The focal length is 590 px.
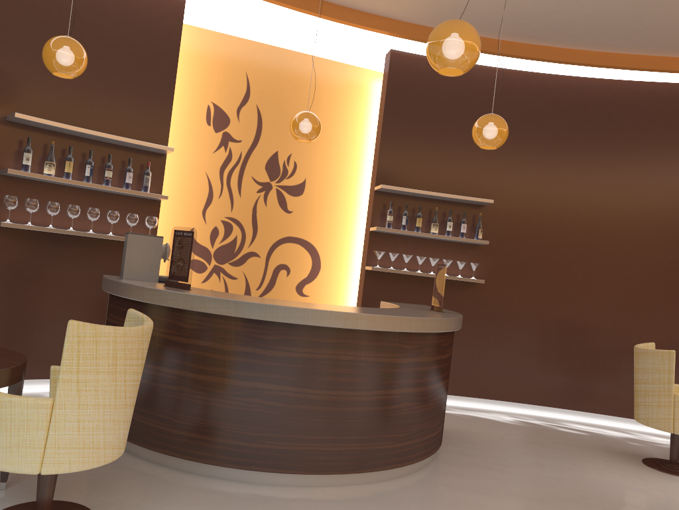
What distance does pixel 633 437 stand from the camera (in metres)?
5.98

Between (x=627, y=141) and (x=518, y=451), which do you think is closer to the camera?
(x=518, y=451)

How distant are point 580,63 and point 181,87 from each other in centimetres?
434

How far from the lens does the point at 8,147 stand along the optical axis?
15.8ft

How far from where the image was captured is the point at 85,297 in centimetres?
529

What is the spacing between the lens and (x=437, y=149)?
6.53m

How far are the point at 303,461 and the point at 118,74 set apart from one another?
12.6 ft

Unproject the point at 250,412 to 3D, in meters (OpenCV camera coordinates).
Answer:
(-0.53, 0.95, 3.55)

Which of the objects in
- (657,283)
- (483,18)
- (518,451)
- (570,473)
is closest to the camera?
(570,473)

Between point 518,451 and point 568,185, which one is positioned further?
point 568,185

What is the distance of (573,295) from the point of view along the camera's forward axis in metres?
6.52

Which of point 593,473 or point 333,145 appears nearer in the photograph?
point 593,473

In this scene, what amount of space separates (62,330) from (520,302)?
15.3 feet

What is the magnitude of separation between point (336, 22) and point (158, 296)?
370 centimetres

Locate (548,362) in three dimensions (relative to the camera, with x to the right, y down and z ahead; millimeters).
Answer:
(2315, 1189, 6527)

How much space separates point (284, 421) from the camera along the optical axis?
11.7ft

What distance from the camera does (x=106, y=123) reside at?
531cm

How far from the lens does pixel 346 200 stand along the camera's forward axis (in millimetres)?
7102

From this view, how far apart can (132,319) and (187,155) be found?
369cm

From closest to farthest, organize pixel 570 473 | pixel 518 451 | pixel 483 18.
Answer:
pixel 570 473
pixel 518 451
pixel 483 18

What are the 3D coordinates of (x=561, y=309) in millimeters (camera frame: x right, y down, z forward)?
(2464, 600, 6533)

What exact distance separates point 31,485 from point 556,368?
5.27m

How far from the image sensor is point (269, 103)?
6747mm
